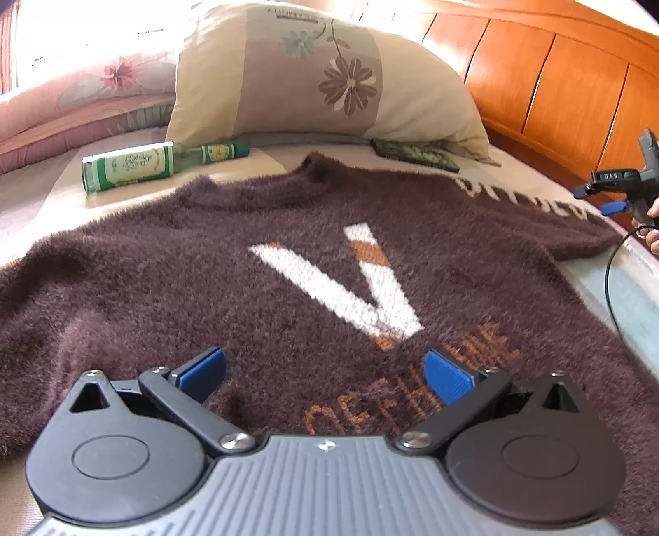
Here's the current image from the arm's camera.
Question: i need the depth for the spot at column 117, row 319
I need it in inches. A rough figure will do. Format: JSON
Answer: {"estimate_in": 6}

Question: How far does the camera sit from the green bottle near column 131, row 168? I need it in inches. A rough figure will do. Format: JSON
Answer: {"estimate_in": 12}

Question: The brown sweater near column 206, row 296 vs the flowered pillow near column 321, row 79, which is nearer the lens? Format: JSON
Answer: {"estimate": "brown sweater"}

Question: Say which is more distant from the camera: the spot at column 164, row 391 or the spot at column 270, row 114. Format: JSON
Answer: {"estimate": "spot at column 270, row 114"}

